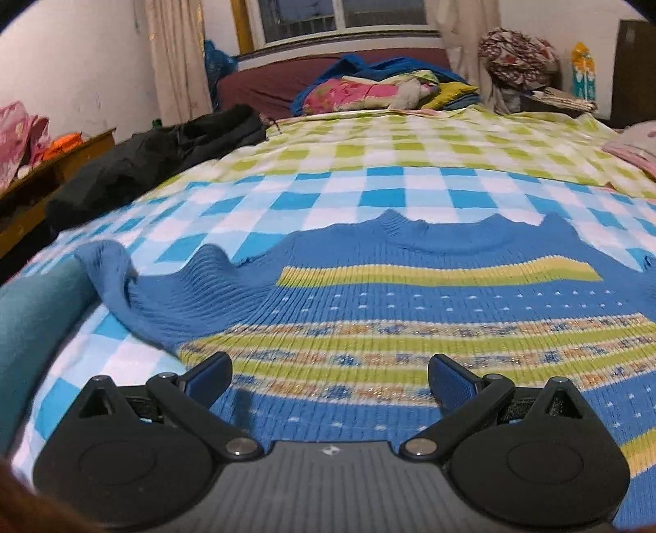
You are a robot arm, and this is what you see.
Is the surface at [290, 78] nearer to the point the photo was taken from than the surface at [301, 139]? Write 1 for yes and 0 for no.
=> 0
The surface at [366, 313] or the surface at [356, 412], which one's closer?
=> the surface at [356, 412]
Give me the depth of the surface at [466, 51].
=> 132.6 cm
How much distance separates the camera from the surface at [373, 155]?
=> 49.6 cm
